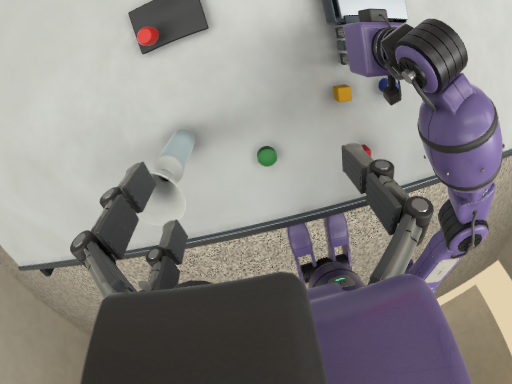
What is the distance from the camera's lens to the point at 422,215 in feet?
0.261

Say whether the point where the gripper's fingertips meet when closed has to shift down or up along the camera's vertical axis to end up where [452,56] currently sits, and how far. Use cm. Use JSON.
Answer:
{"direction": "up", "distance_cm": 12.4}

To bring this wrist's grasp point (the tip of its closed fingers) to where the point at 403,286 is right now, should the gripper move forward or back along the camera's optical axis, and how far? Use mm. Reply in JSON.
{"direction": "back", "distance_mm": 117}

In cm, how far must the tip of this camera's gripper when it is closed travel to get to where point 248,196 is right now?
43.2

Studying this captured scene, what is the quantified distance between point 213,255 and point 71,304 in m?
3.392

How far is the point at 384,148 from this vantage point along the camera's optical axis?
0.526 m

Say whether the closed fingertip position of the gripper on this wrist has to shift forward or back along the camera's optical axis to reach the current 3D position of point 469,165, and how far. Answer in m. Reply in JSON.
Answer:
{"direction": "forward", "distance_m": 0.027}

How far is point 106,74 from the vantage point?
36.9cm

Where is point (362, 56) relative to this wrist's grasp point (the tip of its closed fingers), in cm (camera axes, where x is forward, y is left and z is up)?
(9.0, -14.6, 17.3)

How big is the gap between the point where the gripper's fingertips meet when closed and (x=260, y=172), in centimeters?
39.4

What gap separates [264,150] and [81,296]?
12.711 ft

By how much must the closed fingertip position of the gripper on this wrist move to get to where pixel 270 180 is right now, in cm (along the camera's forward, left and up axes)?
(40.7, -3.9, 2.1)

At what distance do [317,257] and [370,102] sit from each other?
193.7 centimetres

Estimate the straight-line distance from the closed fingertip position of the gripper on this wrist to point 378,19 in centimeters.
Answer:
29.5

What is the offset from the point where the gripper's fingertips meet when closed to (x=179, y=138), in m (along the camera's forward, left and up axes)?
(0.270, 0.148, 0.098)

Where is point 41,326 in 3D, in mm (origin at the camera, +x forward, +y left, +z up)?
(2641, 4533, -2842)

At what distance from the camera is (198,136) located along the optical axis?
480 millimetres

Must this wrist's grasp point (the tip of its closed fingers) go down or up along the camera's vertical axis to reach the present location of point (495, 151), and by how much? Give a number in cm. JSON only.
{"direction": "up", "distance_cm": 4.0}

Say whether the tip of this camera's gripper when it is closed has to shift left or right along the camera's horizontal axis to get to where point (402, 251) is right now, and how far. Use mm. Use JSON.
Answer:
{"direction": "right", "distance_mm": 60}

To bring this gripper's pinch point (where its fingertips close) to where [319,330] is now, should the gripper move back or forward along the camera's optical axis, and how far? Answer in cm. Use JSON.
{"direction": "back", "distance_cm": 11.9}
